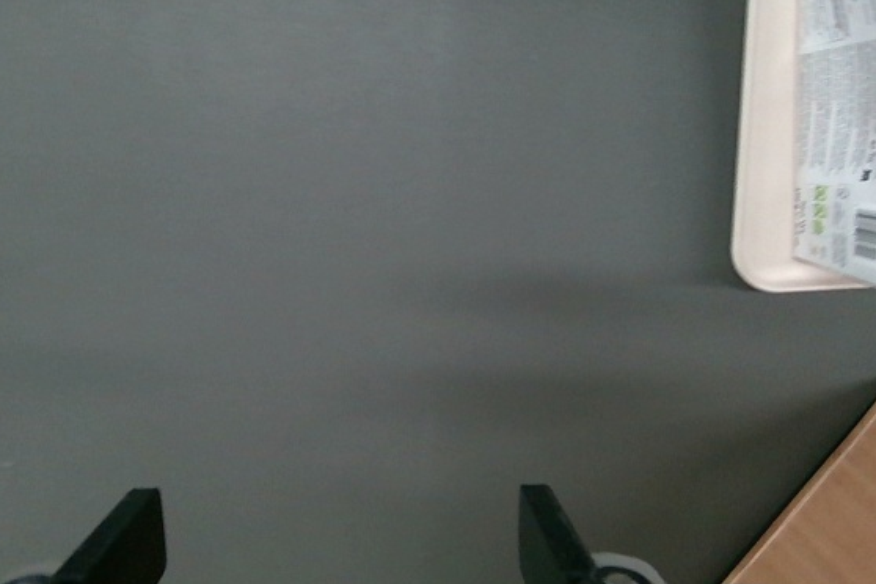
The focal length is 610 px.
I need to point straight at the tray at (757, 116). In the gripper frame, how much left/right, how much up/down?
right 27.1 cm; up 13.2 cm
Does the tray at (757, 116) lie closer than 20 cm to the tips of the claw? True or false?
false
